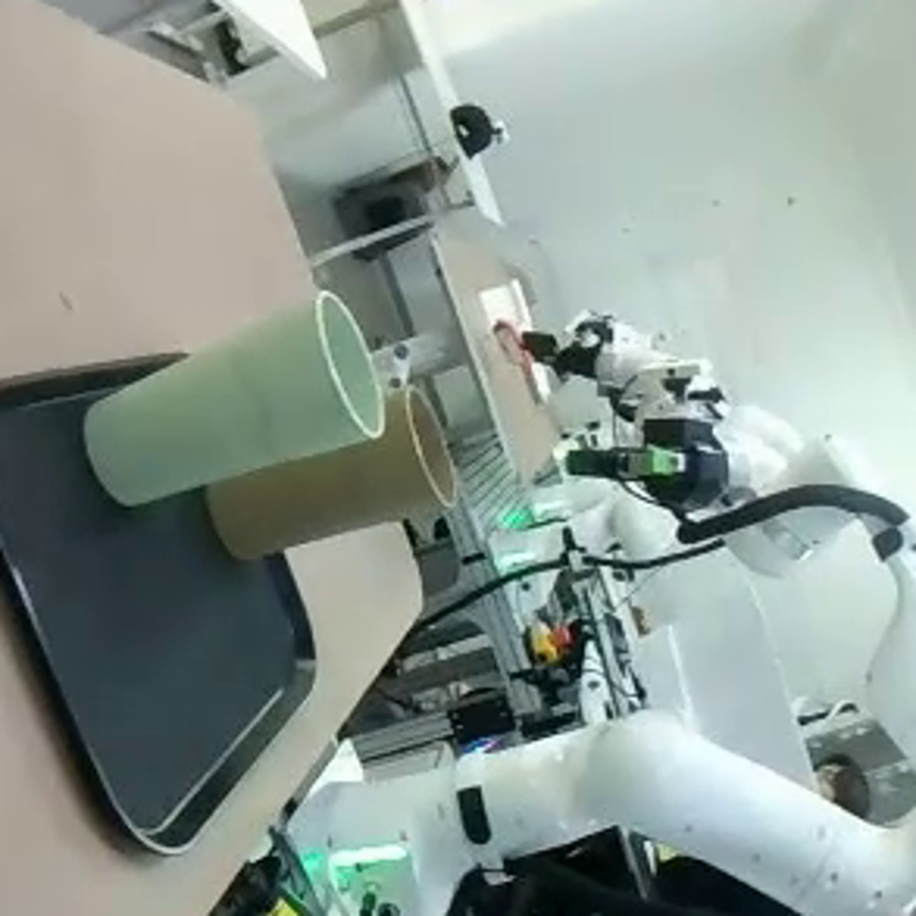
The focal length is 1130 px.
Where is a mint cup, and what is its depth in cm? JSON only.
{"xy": [279, 392], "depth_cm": 58.2}
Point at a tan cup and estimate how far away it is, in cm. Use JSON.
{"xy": [376, 483], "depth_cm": 72.0}
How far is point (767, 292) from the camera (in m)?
5.02
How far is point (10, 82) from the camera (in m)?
0.64
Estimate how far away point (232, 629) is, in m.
0.75
